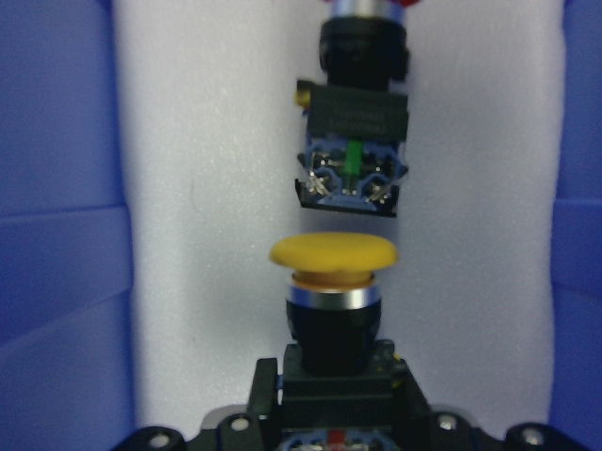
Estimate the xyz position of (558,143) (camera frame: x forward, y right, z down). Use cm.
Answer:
(16.8, 9.8, -3.3)

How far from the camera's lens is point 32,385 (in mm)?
117

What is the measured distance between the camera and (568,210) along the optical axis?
0.16 m

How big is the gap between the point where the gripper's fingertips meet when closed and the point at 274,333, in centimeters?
3.2

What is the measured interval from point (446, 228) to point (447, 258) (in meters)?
0.01

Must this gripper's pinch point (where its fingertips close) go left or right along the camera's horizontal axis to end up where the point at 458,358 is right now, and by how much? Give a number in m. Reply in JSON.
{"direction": "right", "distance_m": 0.050}

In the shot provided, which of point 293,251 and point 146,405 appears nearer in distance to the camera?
point 293,251

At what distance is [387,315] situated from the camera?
17.5 centimetres

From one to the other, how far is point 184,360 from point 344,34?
0.14 meters

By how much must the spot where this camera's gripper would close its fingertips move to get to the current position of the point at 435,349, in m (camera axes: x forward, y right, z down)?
(0.015, 0.041, -0.008)

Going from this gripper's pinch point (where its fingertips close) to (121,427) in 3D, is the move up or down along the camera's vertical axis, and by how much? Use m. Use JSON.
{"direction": "down", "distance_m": 0.019}

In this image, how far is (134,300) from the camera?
0.17 meters

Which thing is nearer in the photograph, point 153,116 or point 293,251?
point 293,251

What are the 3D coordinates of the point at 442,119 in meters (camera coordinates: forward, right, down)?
(0.169, 0.054, -0.042)

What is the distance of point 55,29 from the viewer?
13.1 centimetres

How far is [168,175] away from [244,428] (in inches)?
3.97

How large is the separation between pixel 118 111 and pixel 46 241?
6.7 centimetres

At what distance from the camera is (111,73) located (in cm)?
16.4

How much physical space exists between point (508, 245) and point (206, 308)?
0.401 feet

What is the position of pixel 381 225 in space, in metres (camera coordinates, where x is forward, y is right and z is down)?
(0.172, 0.031, -0.001)

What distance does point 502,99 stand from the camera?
0.17m

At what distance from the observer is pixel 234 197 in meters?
0.17

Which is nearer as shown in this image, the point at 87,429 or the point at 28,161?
the point at 28,161

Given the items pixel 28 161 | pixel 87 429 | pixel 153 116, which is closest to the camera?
pixel 28 161

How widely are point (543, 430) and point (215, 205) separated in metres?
0.13

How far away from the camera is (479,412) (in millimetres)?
177

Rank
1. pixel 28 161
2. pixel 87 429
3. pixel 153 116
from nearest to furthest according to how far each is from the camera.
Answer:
pixel 28 161, pixel 87 429, pixel 153 116
